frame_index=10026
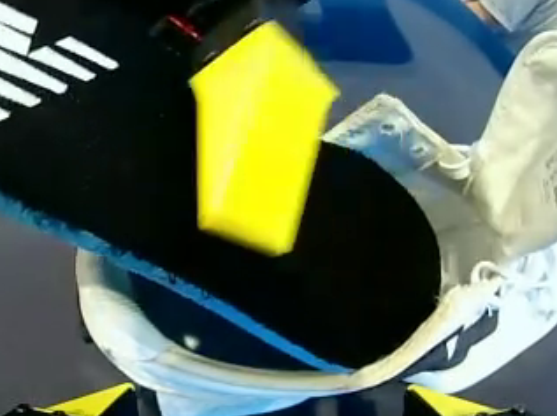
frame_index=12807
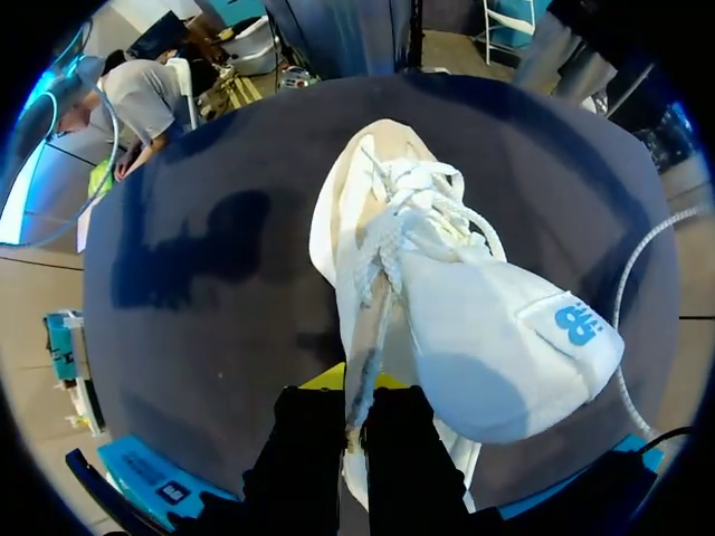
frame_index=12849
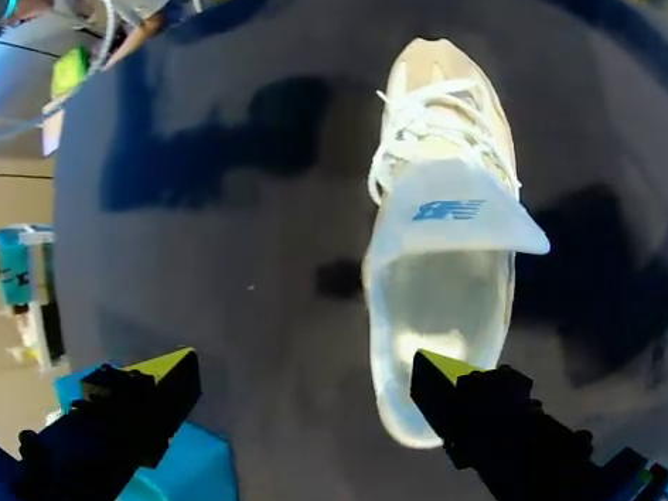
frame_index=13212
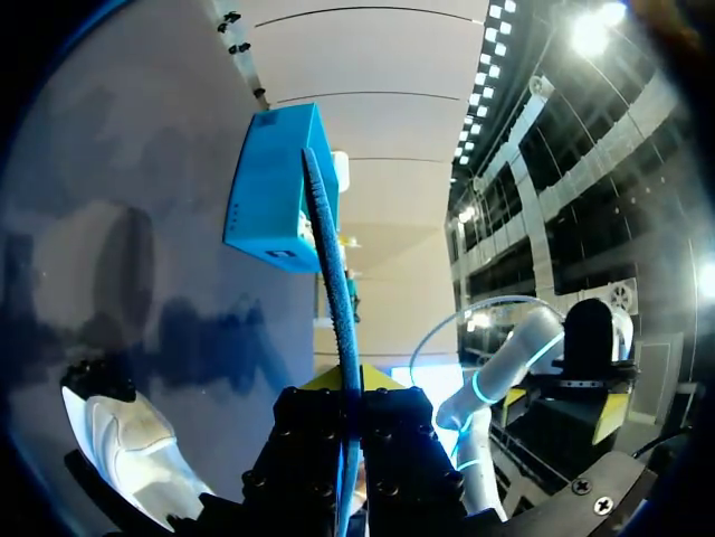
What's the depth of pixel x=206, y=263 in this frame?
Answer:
The camera is 314 millimeters from pixel x=206, y=263.
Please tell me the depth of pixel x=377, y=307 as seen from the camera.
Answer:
Its depth is about 2379 millimeters.
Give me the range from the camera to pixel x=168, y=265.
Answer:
Looks like 229 millimeters.
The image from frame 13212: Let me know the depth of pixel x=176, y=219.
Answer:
Looks like 238 millimeters.
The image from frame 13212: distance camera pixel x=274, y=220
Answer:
Roughly 350 millimeters from the viewpoint.
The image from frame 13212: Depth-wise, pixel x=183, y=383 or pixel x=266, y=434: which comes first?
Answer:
The closer one is pixel x=183, y=383.
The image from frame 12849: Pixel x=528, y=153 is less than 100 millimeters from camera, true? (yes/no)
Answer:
No.
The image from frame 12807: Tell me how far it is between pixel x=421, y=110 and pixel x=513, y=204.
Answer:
Best guess: 154 millimeters.
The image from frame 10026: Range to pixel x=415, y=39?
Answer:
385 millimeters.
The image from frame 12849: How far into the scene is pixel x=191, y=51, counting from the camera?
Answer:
That's 322 millimeters.
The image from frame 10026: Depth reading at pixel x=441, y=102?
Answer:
That's 321 millimeters.
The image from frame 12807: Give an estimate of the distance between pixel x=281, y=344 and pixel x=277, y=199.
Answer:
Around 158 millimeters.
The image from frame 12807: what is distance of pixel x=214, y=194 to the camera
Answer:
Approximately 264 millimeters.
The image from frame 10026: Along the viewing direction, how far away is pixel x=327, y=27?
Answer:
It's roughly 377 millimeters from the lens.
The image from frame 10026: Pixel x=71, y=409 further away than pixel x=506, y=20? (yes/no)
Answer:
No.
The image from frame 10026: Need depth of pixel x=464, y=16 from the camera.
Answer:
The depth is 454 millimeters.
